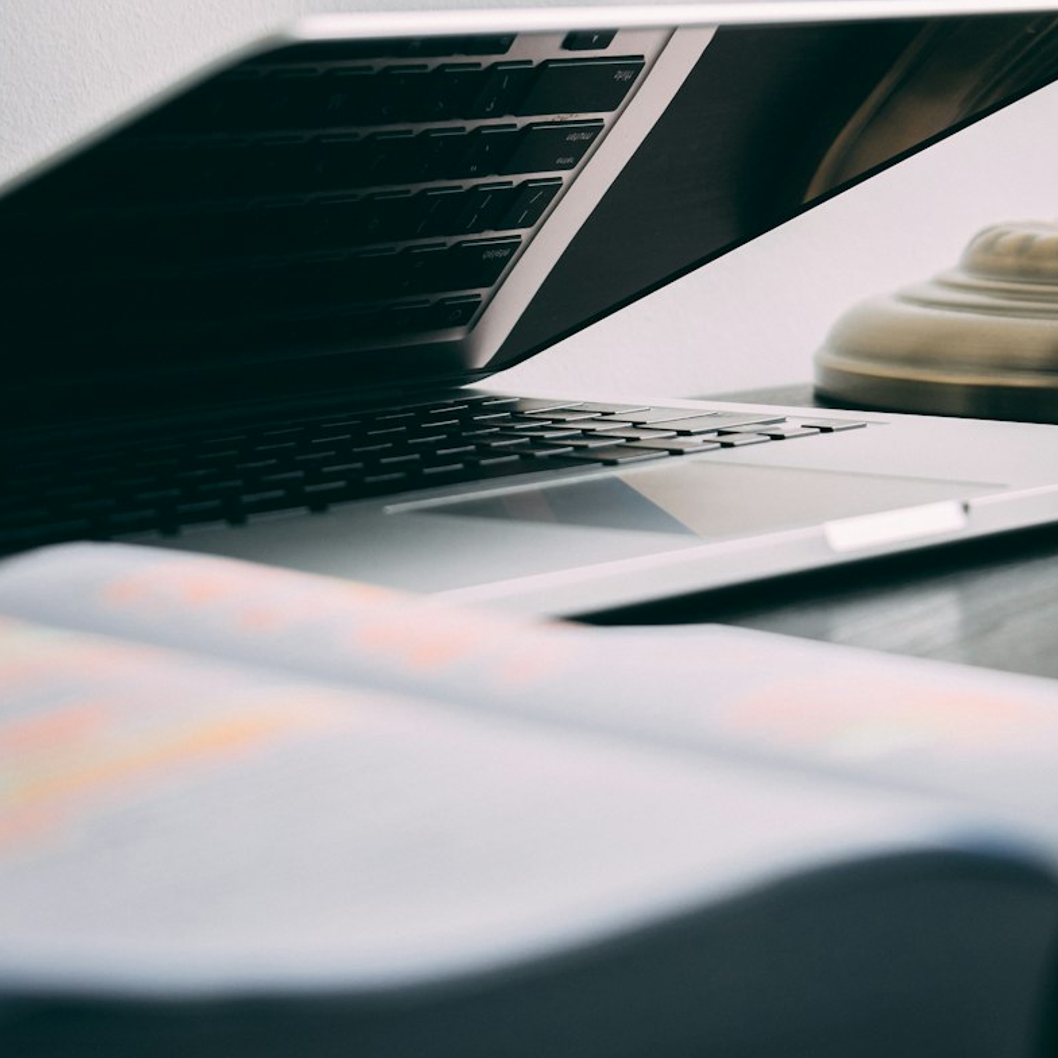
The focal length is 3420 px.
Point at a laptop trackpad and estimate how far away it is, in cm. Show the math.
Position in the image: (698, 499)
Edges: (398, 508), (993, 487)
Size in the image = √((993 − 398)² + (508 − 487)²) = 595 px
Real size ≈ 11.9 cm
Distance = focal length × real size ÷ size in the image = 3420 × 11.9 ÷ 595 = 68.4 cm
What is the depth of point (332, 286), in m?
0.764
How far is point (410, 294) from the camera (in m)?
0.796
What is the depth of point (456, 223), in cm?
77.2
